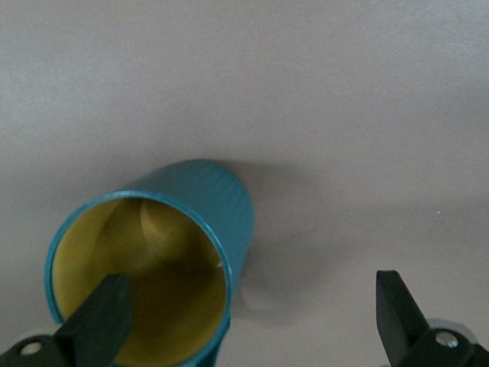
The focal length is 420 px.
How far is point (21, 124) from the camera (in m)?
0.268
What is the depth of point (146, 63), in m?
0.259
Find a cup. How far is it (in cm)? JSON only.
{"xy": [173, 230], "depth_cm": 26.4}
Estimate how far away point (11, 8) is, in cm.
26.1
